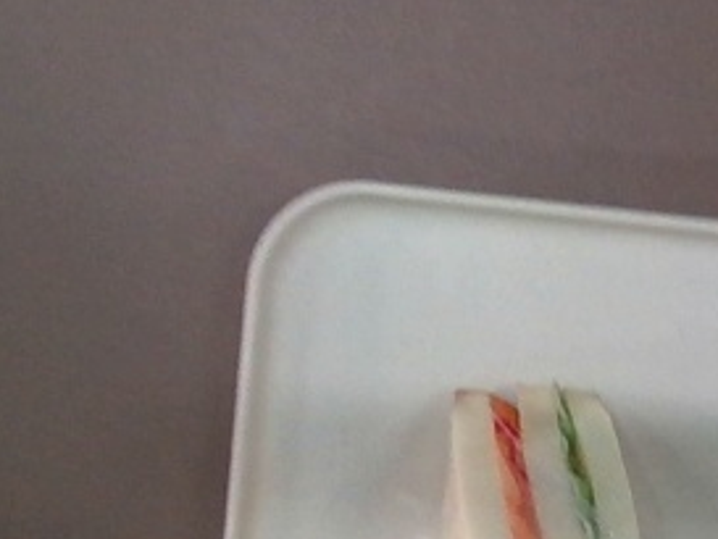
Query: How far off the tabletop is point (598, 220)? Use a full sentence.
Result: Relative to the tabletop, the height of point (598, 220) is 0 millimetres.
